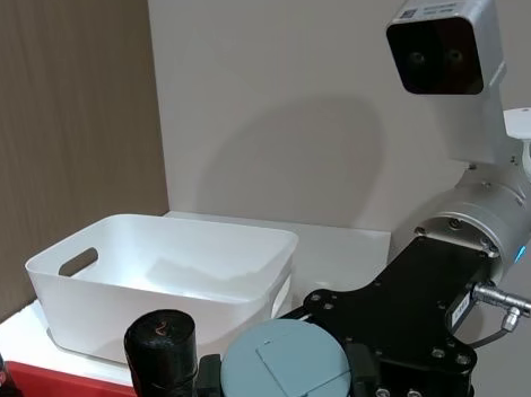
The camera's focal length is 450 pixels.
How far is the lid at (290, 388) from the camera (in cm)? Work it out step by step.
Actual span ≈ 4.6 cm
Endpoints: (223, 393), (349, 385)
Apparent span = √((349 − 223)² + (393 − 385)²) = 126 px
Distance from the camera = focal length × actual span ÷ apparent span = 450 × 4.6 ÷ 126 = 16.4 cm
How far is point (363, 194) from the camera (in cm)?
86.1
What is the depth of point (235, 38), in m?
0.82
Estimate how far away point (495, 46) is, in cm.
19.8
